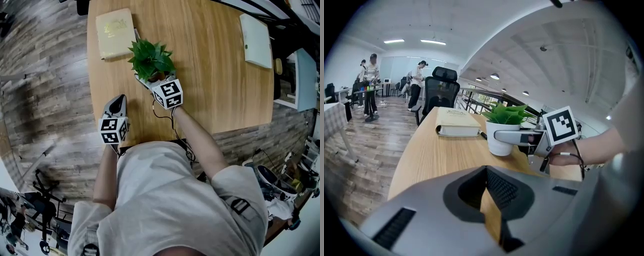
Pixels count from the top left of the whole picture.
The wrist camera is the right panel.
**Question:** Give me the range from the camera to the small white pot at column 499, row 148. Reply in plain English.
**Answer:** The camera sees the small white pot at column 499, row 148 at a depth of 8.2 in.

**Question:** How far does the spot at pixel column 552, row 100 lie from the point of view of this shot? Reply in plain English.
**Answer:** The depth at the spot at pixel column 552, row 100 is 175.6 in.

**Question:** Checking: how far is the black office chair at column 441, row 92 from the spot at pixel column 416, row 108? Reply in plain English.
**Answer:** A straight line from the black office chair at column 441, row 92 to the spot at pixel column 416, row 108 would be 17.5 in long.

**Question:** distance between the spot at pixel column 539, row 100 and the small white pot at column 499, row 148? Reply in plain English.
**Answer:** In the real scene, the spot at pixel column 539, row 100 and the small white pot at column 499, row 148 are separated by 289.5 in, point to point.

**Question:** If I drew a straight line from the spot at pixel column 509, row 88 to the spot at pixel column 524, row 95, how long would it be? Reply in plain English.
**Answer:** The direct distance between the spot at pixel column 509, row 88 and the spot at pixel column 524, row 95 works out to 70.0 in.

**Question:** If I'm looking through this camera, how far away is the black office chair at column 441, row 92? Reply in plain English.
**Answer:** The black office chair at column 441, row 92 sits 37.1 in from the camera.

**Question:** Who's closer to the camera, the spot at pixel column 539, row 100 or the spot at pixel column 524, row 95? Reply in plain English.
**Answer:** Of the spot at pixel column 539, row 100 and the spot at pixel column 524, row 95, the lower depth value goes to the spot at pixel column 539, row 100.

